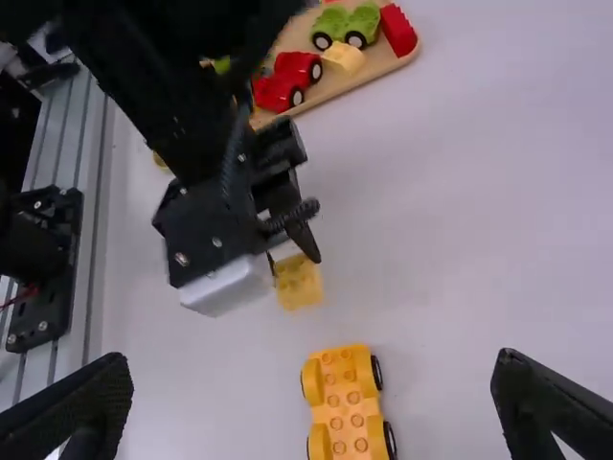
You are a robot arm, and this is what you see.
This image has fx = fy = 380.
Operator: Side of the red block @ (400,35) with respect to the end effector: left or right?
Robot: right
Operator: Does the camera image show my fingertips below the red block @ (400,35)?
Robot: yes
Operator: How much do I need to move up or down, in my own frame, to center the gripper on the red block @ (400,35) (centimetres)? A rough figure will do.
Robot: up by 9 cm
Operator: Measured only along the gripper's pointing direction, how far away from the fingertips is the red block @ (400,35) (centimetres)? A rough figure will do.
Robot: around 43 cm
